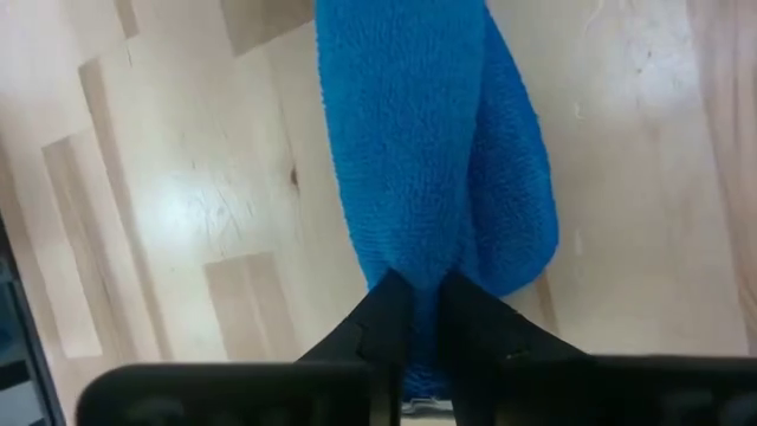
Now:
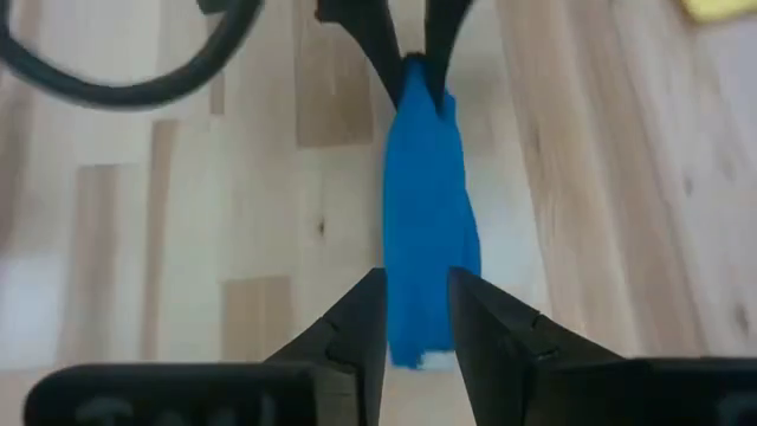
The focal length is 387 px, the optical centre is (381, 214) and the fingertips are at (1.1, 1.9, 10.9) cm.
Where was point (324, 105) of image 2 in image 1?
out of view
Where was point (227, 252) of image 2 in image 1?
[199, 227]
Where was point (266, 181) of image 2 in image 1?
[212, 120]
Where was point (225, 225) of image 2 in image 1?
[186, 192]
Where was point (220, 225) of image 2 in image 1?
[182, 193]
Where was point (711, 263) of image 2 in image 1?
out of view
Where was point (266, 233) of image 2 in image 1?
[232, 196]
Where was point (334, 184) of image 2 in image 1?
[294, 101]
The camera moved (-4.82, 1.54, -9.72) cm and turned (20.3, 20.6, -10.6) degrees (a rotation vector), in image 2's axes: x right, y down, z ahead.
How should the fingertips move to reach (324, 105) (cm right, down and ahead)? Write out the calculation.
Same point in image 1: out of view, so can't triangulate
Depth ~ 23.4 cm
Right of the camera = (x - centre x) * depth / focal length = (324 - 381) * 23.4 / 387 = -3.4 cm
Down from the camera = (y - centre y) * depth / focal length = (105 - 214) * 23.4 / 387 = -6.6 cm
Offset = (right, down, depth) - fingertips = (-3.4, -6.6, 23.4) - (1.1, 1.9, 10.9) = (-4.5, -8.5, 12.5) cm
If I closed now, would that point be between the fingertips? no
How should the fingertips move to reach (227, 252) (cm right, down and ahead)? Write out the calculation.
Same point in image 1: (199, 227)
Lens distortion: small
Corrected for the turn = (199, 227) rotated by (-20.3, -20.6, 10.6) degrees = (-57, 335)
Disparity in x = -57 - 227 = -284 px
Pixels from centre = -57 - 381 = -438 px
Depth = (focal length * move right - pixels from centre * move ahead) / disparity = (387 * (-4.82) - (-438) * (-9.72)) / (-284) = (-1865.34 - 4257.36) / (-284) = -6122.7 / (-284) = 21.6 cm
Right of the camera = (x - centre x) * depth / focal length = (227 - 381) * 21.6 / 387 = -8.6 cm
Down from the camera = (y - centre y) * depth / focal length = (252 - 214) * 21.6 / 387 = 2.1 cm
Offset = (right, down, depth) - fingertips = (-8.6, 2.1, 21.6) - (1.1, 1.9, 10.9) = (-9.7, 0.2, 10.7) cm
If I closed now, would that point be between the fingertips? no
